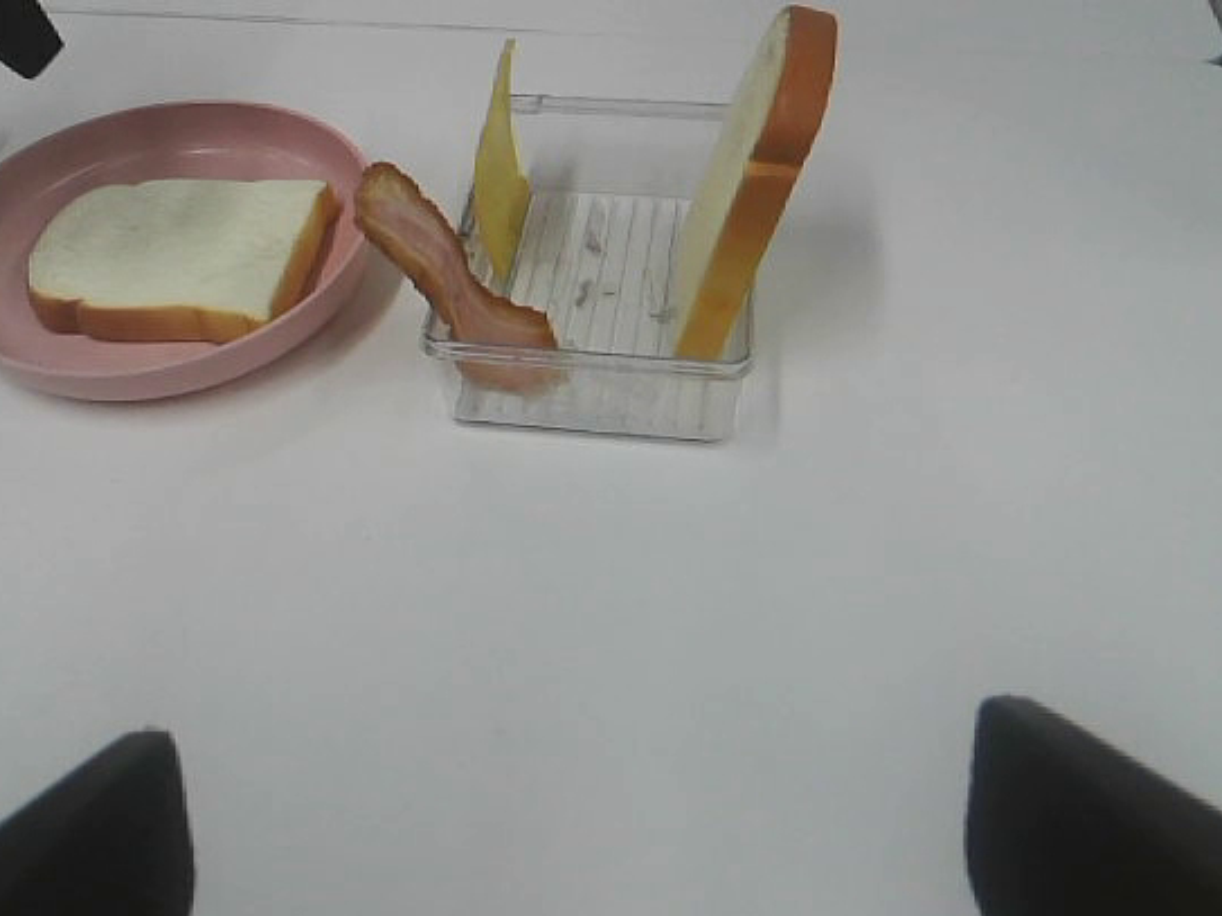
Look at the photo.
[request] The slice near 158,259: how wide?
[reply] 12.9 cm
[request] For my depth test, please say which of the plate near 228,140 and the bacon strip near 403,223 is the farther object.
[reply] the plate
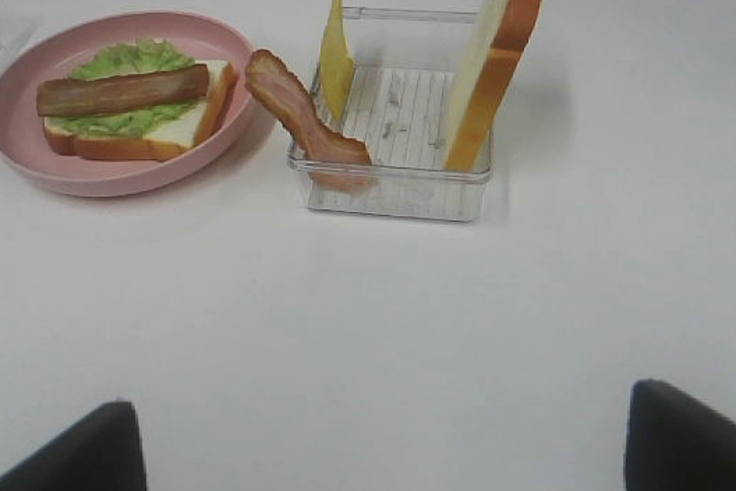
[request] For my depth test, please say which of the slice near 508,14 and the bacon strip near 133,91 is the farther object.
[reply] the bacon strip
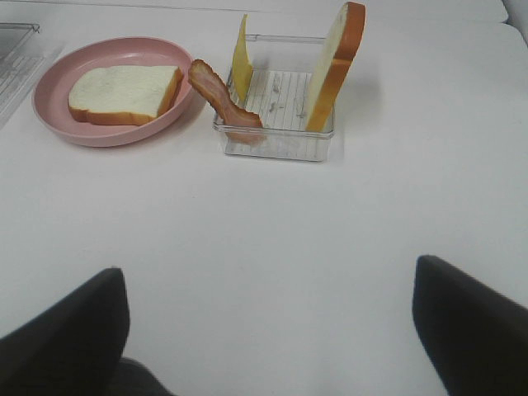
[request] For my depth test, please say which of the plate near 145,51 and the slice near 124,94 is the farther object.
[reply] the plate
